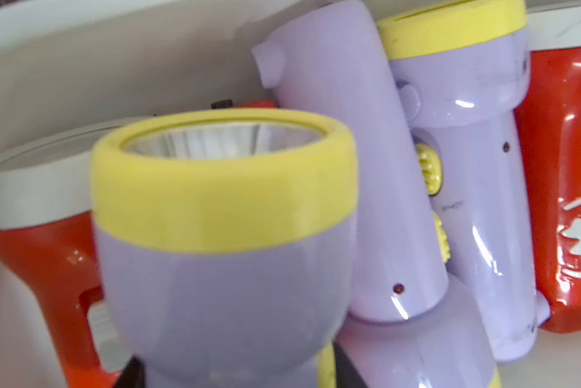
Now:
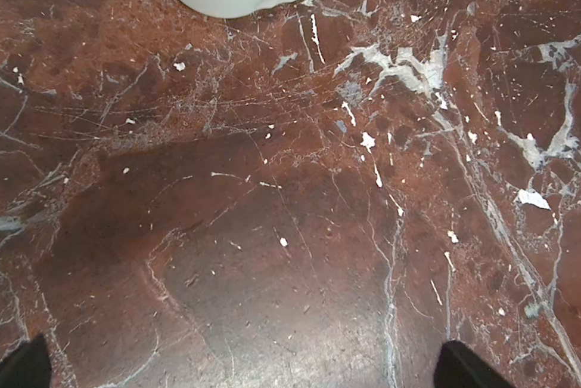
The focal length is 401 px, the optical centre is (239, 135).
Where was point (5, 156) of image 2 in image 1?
out of view
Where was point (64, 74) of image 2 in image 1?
out of view
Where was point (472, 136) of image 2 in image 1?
out of view
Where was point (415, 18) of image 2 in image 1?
out of view
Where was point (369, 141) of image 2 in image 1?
out of view
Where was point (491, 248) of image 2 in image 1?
out of view
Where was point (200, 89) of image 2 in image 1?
out of view
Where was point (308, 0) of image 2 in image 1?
out of view
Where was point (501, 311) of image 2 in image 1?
out of view
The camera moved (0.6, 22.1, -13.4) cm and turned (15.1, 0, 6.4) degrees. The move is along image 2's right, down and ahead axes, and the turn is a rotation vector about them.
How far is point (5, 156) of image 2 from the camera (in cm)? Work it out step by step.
Match in image 1: out of view, so can't triangulate
Depth by eye ~ 20.6 cm
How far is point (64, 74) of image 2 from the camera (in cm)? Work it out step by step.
Match in image 1: out of view, so can't triangulate
Depth by eye ~ 22.0 cm
